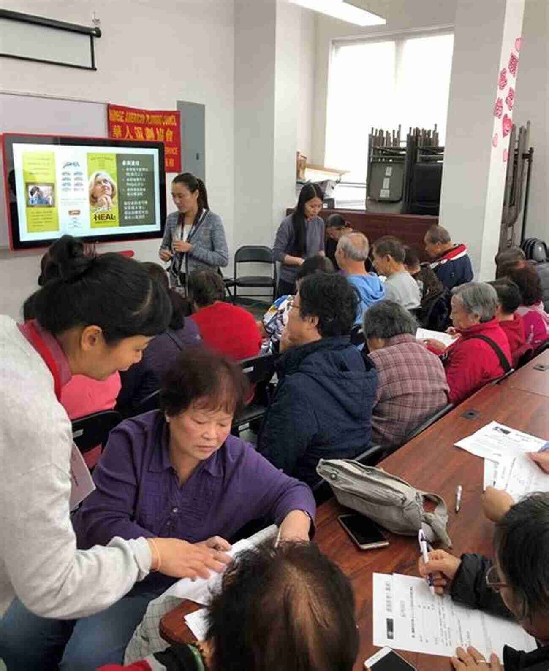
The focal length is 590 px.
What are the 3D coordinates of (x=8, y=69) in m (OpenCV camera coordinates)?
(-1.90, -1.90, 4.23)

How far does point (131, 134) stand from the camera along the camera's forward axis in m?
5.16

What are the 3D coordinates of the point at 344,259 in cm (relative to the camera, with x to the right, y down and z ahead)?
(41, -45, 349)

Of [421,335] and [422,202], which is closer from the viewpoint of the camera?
[421,335]

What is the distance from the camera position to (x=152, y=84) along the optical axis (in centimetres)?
533

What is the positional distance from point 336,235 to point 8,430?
4.95m

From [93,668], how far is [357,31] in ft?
24.3

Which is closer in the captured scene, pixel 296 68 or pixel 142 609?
pixel 142 609

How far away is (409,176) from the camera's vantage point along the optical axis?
5.99 m

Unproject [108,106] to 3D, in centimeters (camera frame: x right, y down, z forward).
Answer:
(-138, -191, 494)

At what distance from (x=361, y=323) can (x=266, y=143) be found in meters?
3.63

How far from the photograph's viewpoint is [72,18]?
4598 mm

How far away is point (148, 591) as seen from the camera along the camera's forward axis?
1.40m

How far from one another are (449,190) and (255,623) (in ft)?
17.0

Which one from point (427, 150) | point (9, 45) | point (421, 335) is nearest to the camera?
point (421, 335)

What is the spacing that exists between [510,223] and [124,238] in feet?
12.7

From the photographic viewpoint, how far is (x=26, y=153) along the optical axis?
414 centimetres

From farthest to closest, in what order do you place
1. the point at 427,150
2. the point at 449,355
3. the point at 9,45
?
the point at 427,150, the point at 9,45, the point at 449,355

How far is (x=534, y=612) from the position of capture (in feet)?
3.14

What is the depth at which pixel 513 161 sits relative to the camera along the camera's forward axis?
19.0 ft

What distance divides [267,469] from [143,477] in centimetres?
30

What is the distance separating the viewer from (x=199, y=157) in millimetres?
5898

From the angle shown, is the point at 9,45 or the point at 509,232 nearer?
the point at 9,45
